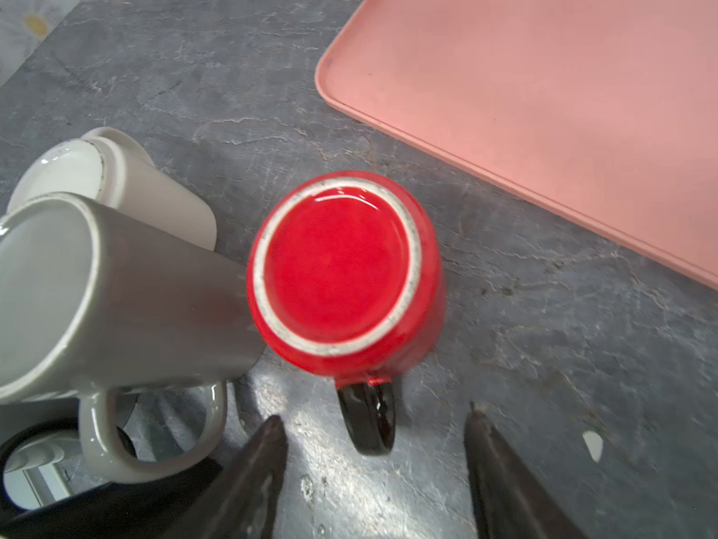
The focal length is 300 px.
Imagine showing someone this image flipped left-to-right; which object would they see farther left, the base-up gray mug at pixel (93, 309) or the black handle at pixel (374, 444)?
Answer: the black handle
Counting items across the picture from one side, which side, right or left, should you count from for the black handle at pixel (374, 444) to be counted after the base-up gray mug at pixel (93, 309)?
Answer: left
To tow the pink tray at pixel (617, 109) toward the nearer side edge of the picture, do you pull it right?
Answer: yes
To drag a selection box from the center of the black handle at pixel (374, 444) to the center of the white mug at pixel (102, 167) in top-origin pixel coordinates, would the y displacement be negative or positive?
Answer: negative
